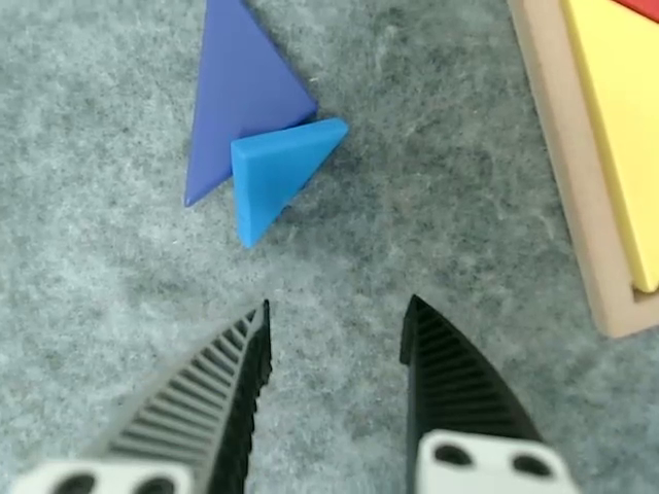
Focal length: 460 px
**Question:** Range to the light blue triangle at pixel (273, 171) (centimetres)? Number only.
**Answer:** 13.2

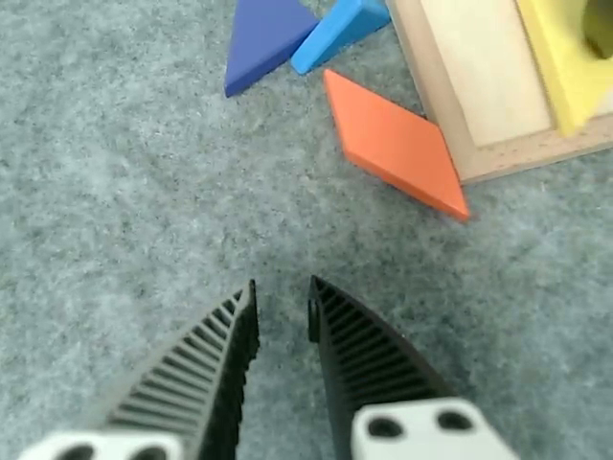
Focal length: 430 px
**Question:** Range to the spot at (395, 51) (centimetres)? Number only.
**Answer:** 17.6

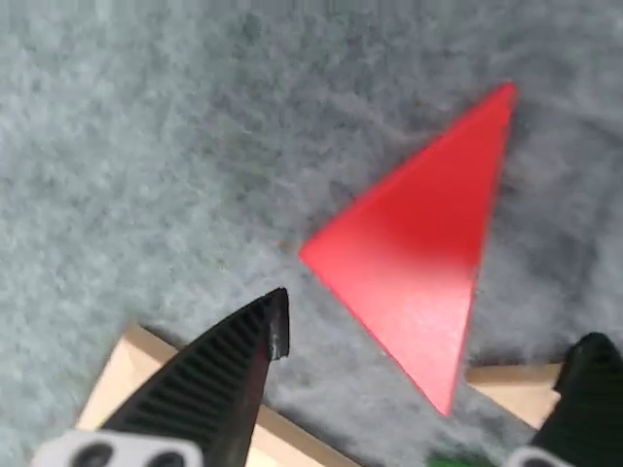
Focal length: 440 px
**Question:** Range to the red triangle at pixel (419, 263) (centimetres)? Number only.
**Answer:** 11.6

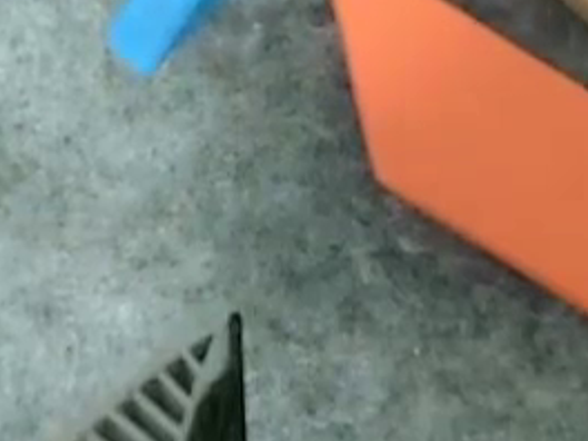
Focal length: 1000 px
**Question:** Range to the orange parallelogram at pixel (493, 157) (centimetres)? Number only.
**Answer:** 13.3

